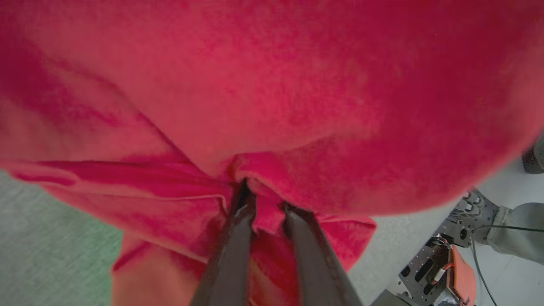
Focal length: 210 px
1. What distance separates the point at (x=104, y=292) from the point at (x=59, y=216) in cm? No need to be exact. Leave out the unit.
4
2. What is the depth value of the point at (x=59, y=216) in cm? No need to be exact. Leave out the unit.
8
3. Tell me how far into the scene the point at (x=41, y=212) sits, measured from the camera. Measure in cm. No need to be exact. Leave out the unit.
8
